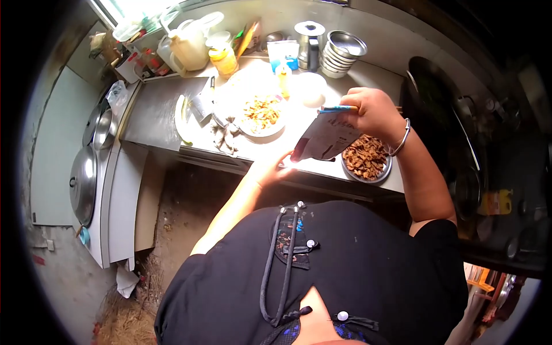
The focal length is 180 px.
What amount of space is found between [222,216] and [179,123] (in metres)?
0.57

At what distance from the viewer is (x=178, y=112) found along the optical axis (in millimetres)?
662

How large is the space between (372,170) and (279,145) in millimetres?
353

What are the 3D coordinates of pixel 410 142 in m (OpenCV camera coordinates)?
(0.189, -0.056, 0.227)

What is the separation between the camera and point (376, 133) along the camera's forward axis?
0.25m

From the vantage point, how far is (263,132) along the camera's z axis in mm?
621

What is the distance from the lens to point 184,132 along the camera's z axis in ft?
2.14

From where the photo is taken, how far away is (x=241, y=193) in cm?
38.8

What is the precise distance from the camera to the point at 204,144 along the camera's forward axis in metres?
0.64

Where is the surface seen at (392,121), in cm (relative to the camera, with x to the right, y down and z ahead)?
(15.7, -8.8, 22.9)

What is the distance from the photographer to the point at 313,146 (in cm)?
38.8

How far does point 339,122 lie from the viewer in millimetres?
323

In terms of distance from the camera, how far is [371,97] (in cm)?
22.8

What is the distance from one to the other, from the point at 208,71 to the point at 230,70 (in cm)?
16.3

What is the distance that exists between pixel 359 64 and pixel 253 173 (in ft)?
2.63

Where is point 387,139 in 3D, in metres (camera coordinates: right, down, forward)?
(0.154, -0.061, 0.245)
